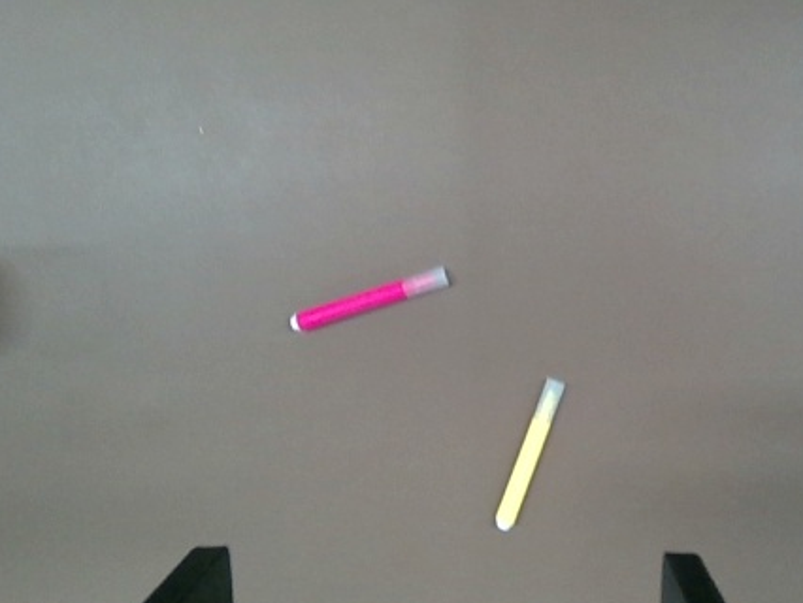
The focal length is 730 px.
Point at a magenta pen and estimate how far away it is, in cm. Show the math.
Location: (428, 281)
Edge pixels: (291, 325), (447, 275)
Size in the image = sqrt((447 - 291)**2 + (325 - 275)**2) = 164 px
Actual size ~ 13.6 cm
Depth = focal length * actual size / size in the image = 730 * 13.6 / 164 = 60.5 cm
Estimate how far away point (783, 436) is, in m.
0.60
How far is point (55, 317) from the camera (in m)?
0.61
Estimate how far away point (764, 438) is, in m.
0.61
